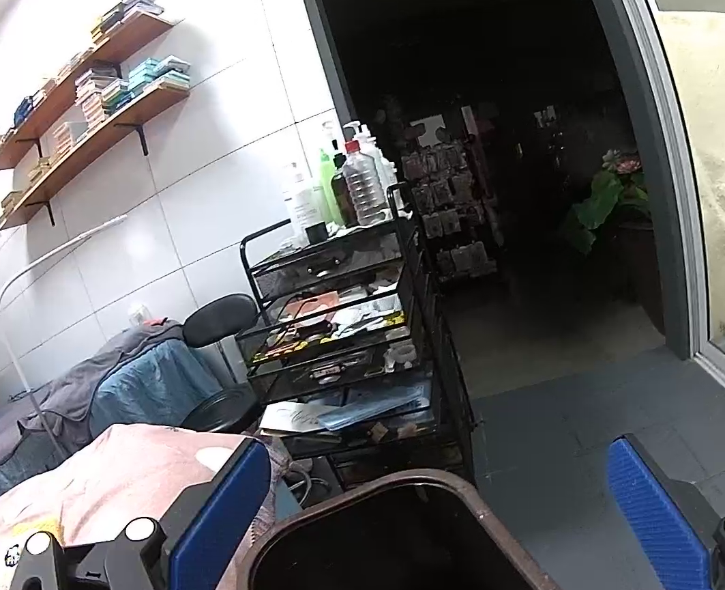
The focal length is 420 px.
(1) Is the surface at (663, 303) less than 0.5 m away from where the picture was taken? Yes or no?
Solution: No
(2) Tell me whether the bin located at (256, 565) is closer to the camera than the stool located at (219, 319). Yes or no?
Solution: Yes
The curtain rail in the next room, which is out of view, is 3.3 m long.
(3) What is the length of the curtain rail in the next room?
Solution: The curtain rail in the next room is 3.3 m long.
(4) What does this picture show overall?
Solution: It shows a tiled room with a black tiered rack of bottles and supplies, covered beds, wall shelves of stacked items and an open doorway to a dark area, seen past a gripper's blue-padded jaws and an open dark container.
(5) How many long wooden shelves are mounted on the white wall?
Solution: Two shelves.
(6) Which is further into the scene, the surface at (189, 588) or the surface at (515, 532)?
Solution: surface at (515, 532)
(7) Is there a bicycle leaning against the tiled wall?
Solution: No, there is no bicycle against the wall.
